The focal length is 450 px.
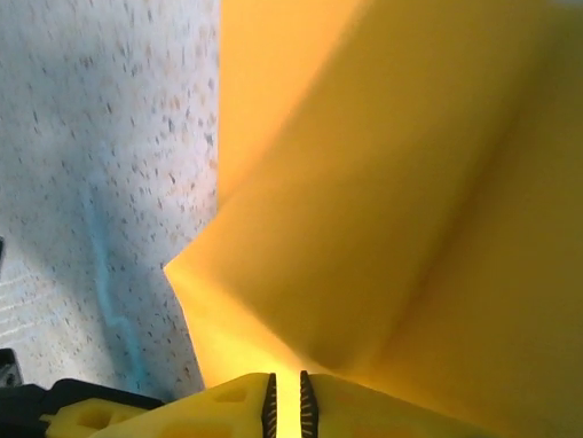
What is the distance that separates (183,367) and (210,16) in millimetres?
110

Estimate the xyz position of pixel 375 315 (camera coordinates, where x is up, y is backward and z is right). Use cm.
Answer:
(-1.7, -7.8, 1.4)

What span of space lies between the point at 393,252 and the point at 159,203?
8.7 cm

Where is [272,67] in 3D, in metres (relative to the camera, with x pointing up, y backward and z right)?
(0.031, -0.092, -0.004)

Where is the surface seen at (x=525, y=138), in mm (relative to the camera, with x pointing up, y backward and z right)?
(11, -63, 33)

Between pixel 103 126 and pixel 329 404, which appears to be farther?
pixel 103 126

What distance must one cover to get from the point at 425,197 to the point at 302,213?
0.076 feet

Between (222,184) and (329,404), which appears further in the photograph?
(222,184)

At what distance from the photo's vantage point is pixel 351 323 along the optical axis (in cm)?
8.0

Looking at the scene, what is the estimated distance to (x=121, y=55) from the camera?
5.27 inches

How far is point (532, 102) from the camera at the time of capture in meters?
0.06

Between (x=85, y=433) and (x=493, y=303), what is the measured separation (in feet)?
0.41

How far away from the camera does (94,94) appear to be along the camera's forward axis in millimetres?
152

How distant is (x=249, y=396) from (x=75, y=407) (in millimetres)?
96

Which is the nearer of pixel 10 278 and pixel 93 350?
pixel 93 350

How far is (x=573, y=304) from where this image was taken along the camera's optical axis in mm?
64

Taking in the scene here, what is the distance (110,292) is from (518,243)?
160 mm

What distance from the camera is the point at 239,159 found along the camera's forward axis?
0.11m

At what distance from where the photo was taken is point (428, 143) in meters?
0.07

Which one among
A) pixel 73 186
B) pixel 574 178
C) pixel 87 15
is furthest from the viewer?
pixel 73 186

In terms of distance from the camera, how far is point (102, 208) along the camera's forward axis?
168 millimetres

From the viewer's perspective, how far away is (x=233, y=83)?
0.336 feet

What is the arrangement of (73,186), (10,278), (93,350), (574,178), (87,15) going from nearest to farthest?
(574,178)
(87,15)
(73,186)
(93,350)
(10,278)
